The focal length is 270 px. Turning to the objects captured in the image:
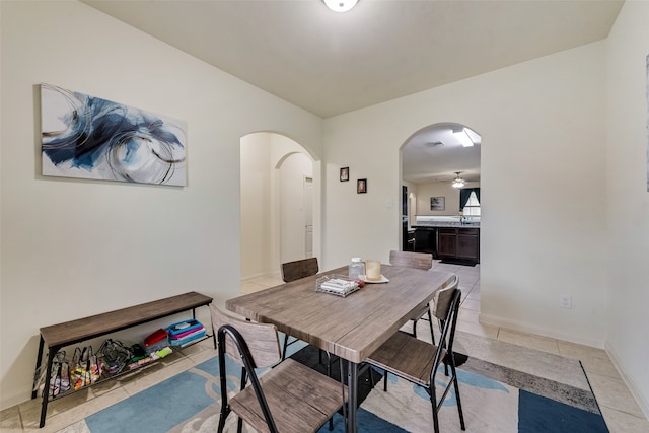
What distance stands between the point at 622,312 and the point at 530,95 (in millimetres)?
1934

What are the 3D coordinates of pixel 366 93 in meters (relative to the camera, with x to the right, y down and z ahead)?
(0.51, -1.48, 3.24)

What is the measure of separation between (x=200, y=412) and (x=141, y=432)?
28cm

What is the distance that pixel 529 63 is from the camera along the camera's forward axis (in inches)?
99.9

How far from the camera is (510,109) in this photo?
264cm

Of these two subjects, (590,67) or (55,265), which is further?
(590,67)

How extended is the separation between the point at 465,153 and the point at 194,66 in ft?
18.8

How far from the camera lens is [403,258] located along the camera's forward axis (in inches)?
99.0

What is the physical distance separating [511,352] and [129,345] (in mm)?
3077

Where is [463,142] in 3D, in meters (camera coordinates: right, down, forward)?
(2.67, -1.42, 5.16)

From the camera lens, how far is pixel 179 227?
2.42 meters

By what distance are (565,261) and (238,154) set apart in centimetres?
328

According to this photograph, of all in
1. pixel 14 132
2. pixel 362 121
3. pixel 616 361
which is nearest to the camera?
pixel 14 132

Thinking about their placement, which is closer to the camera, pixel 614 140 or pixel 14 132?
pixel 14 132

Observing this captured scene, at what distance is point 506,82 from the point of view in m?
2.65

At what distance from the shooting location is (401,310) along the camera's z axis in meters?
1.27

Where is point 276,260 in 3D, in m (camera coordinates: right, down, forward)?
(-0.87, 0.78, 4.84)

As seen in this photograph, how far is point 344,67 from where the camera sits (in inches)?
105

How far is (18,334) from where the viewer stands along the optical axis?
165 cm

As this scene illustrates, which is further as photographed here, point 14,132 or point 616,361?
point 616,361

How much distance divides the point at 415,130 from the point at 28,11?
10.9 feet

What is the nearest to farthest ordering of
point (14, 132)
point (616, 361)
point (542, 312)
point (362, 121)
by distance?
1. point (14, 132)
2. point (616, 361)
3. point (542, 312)
4. point (362, 121)

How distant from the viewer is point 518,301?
2.63m
